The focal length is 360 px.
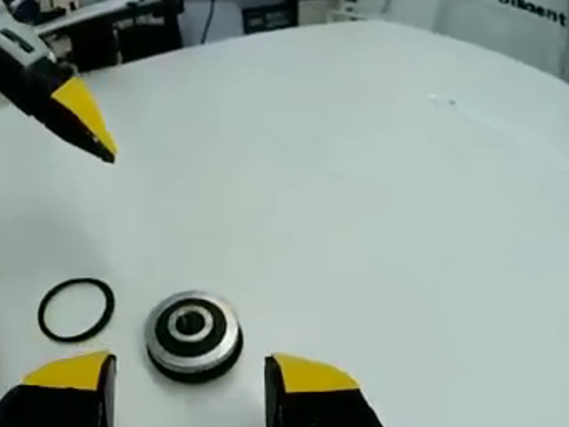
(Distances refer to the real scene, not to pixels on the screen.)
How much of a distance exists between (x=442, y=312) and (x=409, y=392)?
0.174 ft

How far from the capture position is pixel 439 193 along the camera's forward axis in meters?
0.263

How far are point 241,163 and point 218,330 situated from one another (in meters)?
0.167

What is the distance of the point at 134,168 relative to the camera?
0.273 m

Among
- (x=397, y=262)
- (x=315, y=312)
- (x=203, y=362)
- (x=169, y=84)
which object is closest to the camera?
(x=203, y=362)

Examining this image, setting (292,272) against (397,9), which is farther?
(397,9)

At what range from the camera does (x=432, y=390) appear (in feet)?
0.470

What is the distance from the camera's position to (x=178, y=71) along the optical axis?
1.619 feet

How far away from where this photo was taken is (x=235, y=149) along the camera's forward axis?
0.987ft

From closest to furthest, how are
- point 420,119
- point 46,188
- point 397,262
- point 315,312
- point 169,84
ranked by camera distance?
point 315,312 → point 397,262 → point 46,188 → point 420,119 → point 169,84

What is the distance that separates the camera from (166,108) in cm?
37.6

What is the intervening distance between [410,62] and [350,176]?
0.410 metres

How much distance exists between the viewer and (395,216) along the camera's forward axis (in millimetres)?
240

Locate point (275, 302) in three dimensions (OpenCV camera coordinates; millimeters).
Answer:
(-3, 46, 181)

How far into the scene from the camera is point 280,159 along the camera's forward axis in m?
0.291

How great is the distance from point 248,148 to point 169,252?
13.4 cm

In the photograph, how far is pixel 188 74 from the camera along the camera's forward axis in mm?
475

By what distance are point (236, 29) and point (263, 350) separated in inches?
74.97

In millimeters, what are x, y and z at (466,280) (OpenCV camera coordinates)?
(115, 42, 196)

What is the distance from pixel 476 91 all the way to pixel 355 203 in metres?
0.383

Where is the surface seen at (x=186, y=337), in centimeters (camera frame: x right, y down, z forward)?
(-3.9, 5.3, 13.9)

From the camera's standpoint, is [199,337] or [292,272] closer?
[199,337]

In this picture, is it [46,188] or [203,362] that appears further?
[46,188]
